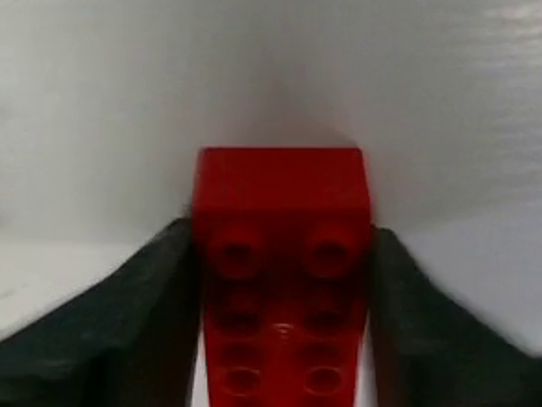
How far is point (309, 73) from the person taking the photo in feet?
0.427

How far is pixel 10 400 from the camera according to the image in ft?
0.183

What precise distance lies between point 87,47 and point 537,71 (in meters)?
0.081

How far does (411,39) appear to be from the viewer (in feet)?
0.413

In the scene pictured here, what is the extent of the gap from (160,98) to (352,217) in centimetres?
4.1

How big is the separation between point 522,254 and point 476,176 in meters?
0.025

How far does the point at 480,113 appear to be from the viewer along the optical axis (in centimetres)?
13.5

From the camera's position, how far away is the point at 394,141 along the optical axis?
13.9 centimetres

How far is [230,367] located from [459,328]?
2.57 inches

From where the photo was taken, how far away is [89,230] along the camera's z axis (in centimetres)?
15.2

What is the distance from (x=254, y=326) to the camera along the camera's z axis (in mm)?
139

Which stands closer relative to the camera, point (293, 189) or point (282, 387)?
point (293, 189)

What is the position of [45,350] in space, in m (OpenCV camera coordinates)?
(-0.025, 0.016, 0.084)

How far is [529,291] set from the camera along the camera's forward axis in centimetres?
16.4

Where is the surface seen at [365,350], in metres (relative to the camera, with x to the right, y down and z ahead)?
(0.021, 0.032, 0.161)

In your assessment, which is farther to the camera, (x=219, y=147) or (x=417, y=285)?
(x=219, y=147)

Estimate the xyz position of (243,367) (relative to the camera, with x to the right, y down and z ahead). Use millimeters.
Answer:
(-5, 32, 145)

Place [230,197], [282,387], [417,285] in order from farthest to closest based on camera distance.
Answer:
1. [282,387]
2. [230,197]
3. [417,285]

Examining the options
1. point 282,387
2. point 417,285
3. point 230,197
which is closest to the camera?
point 417,285

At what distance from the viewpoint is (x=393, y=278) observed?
11.1 centimetres

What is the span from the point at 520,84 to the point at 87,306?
0.280 feet

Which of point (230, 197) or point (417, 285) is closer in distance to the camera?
point (417, 285)

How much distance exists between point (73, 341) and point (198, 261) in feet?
0.155
